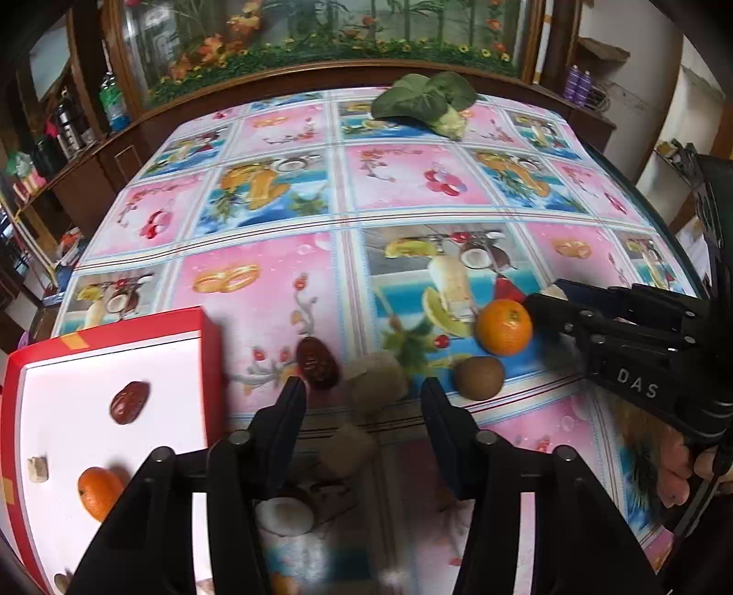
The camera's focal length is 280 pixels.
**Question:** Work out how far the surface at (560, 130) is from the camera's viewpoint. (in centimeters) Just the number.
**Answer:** 35.9

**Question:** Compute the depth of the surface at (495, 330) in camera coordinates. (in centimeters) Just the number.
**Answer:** 13.5

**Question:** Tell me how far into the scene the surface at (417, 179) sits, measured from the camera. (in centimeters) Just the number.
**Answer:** 24.3

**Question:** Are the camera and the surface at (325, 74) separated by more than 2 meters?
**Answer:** Nope

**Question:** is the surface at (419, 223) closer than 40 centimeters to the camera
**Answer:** Yep

